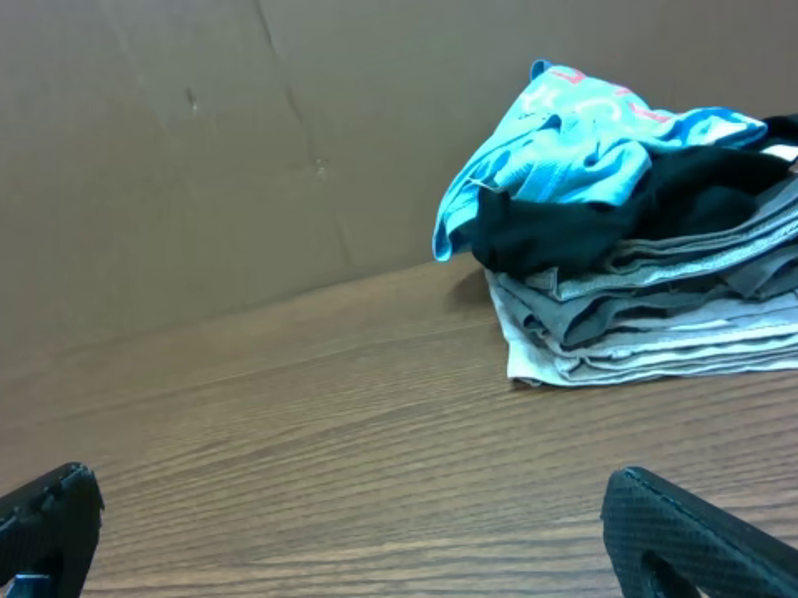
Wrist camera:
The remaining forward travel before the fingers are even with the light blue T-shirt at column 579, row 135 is 304 millimeters.
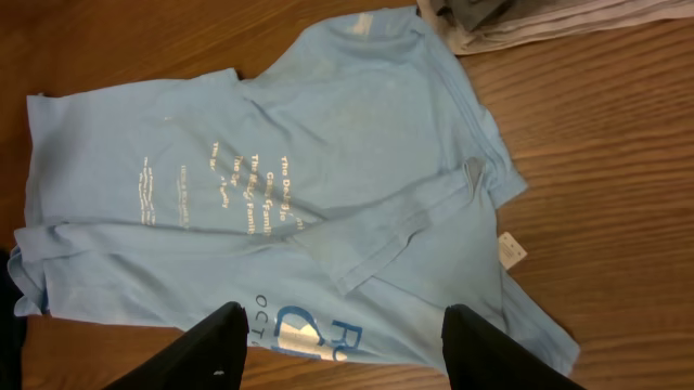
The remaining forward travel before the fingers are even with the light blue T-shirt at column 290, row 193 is 282 millimeters.
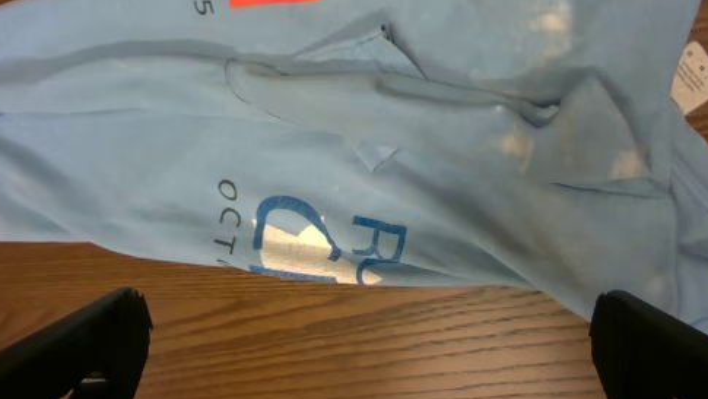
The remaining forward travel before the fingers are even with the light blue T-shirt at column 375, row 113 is 156 millimeters.
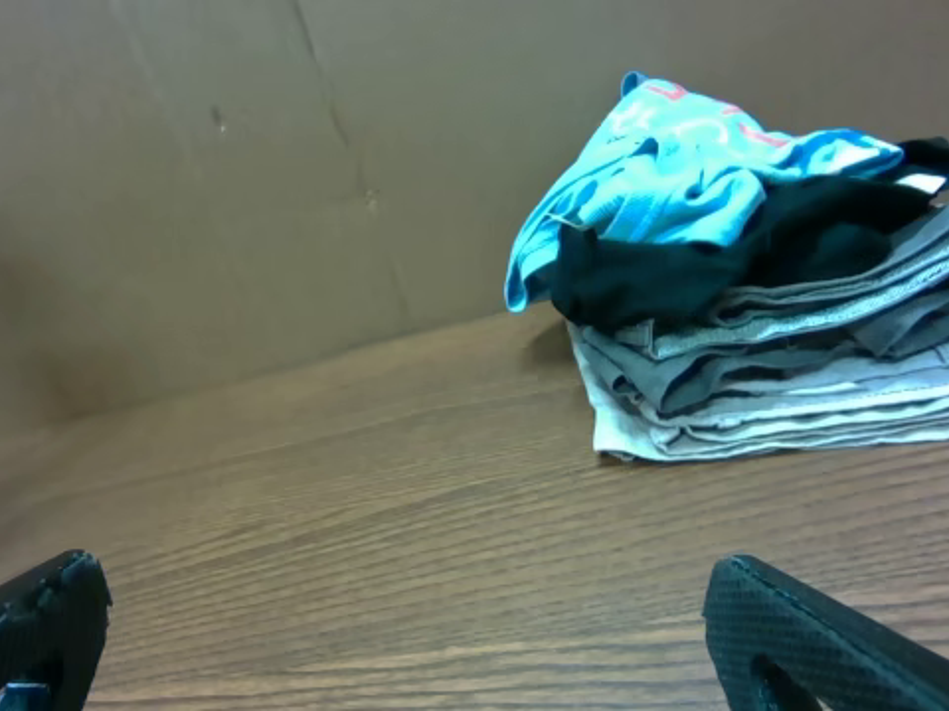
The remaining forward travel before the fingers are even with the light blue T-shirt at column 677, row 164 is 301 millimeters.
